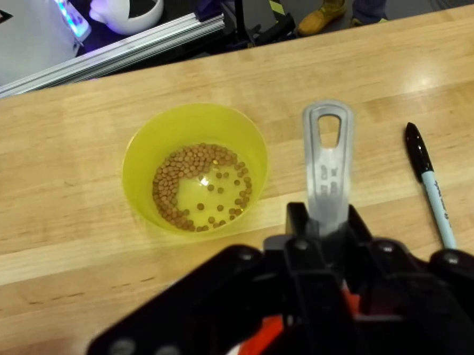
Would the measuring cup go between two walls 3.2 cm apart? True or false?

true

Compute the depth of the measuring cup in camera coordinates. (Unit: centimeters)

Around 14.8 cm.

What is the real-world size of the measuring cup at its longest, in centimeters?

Somewhere around 5.1 cm.

